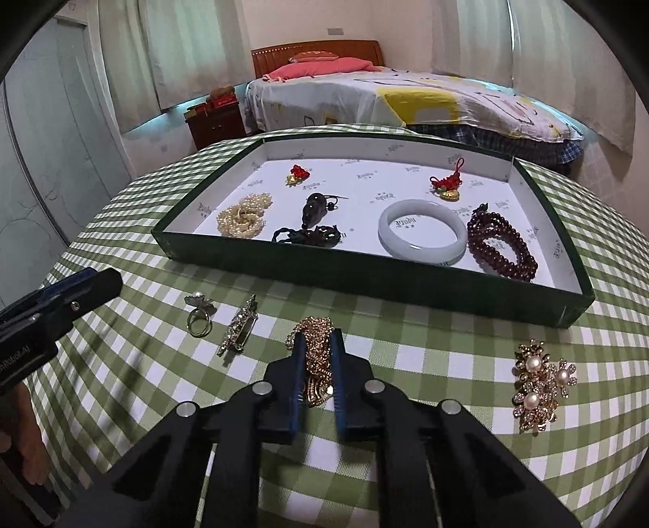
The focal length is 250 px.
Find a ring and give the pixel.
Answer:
(199,315)

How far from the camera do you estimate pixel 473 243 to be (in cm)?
15.3

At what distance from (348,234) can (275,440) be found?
15.2 cm

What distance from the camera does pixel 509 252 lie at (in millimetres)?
151

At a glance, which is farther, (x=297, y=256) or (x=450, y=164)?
(x=450, y=164)

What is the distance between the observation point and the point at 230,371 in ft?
0.415

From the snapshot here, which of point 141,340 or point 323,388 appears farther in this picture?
point 141,340

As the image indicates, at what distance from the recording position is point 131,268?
0.684 feet

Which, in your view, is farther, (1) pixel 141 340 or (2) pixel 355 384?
(1) pixel 141 340

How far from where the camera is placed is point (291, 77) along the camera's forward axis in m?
1.463

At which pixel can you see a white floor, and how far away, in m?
(365, 196), 0.220 m

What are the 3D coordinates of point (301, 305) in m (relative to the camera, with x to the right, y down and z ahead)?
(-0.009, 0.016, 0.151)

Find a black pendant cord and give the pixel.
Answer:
(315, 206)

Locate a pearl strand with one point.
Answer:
[243,215]

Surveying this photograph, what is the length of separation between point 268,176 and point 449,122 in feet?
1.550

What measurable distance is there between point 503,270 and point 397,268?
8.1 centimetres

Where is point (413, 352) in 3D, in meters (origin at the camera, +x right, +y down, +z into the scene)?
(0.051, 0.039, 0.120)

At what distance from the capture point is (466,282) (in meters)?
0.108

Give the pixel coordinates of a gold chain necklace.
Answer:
[314, 337]

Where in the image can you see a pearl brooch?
(542,386)

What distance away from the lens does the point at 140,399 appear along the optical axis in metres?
0.116

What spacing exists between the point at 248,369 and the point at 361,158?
267mm

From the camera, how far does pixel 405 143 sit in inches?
9.70
